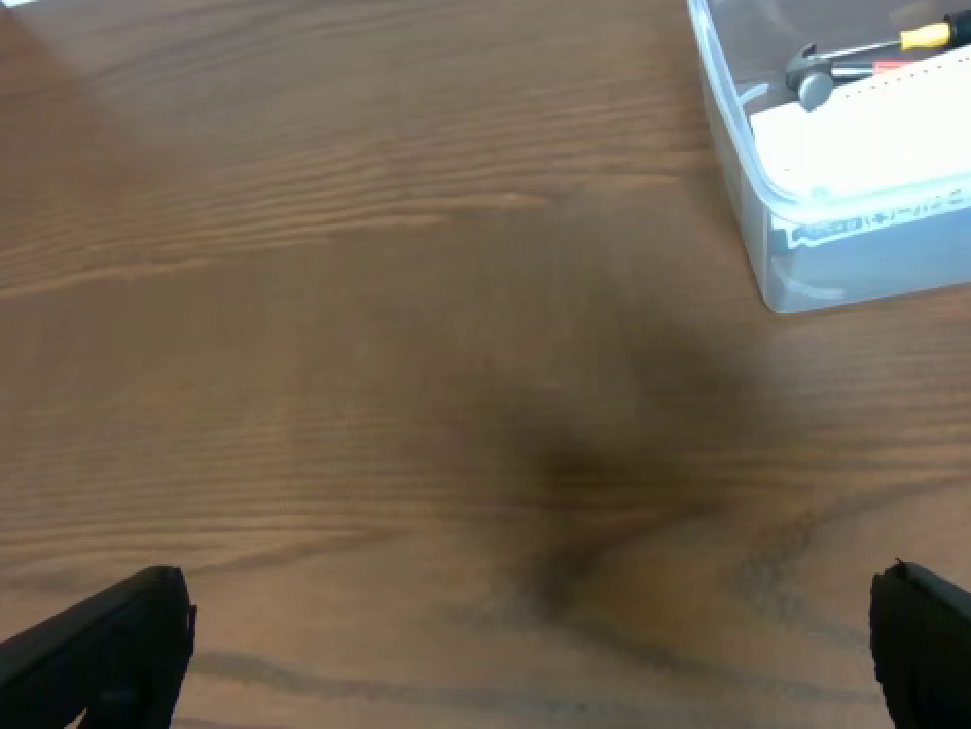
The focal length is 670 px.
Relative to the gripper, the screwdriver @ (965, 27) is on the right.
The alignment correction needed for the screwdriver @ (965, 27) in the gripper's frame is 9.0 inches to the right and 3.0 inches up.
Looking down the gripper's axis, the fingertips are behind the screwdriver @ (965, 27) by 13.1 inches.
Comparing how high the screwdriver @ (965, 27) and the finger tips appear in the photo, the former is higher.
